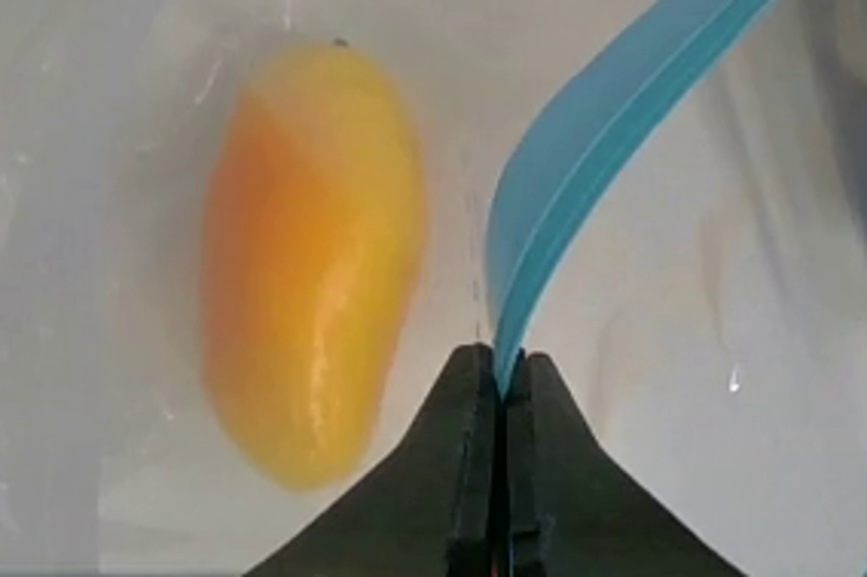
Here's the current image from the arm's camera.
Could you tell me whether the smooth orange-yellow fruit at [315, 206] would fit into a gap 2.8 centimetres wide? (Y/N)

N

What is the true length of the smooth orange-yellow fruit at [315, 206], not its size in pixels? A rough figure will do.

about 11 centimetres

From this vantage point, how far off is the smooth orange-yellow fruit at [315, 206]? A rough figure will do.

about 30 centimetres

